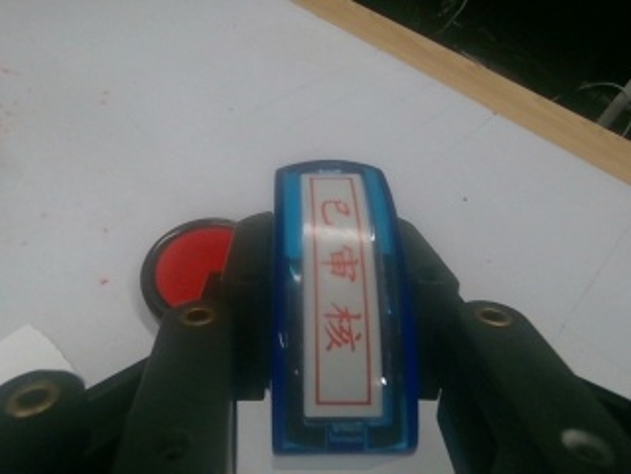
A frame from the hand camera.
From the viewpoint of this photo, the surface at x=557, y=228 is 28.2 centimetres away.
As the crow flies, the surface at x=60, y=76 to the surface at x=359, y=117 is 23.0 centimetres.
Comparing how far the surface at x=359, y=117 and the blue stamp at x=344, y=305 are from the camera, the farther is the surface at x=359, y=117.
The surface at x=60, y=76 appears at a camera distance of 31.1 centimetres.
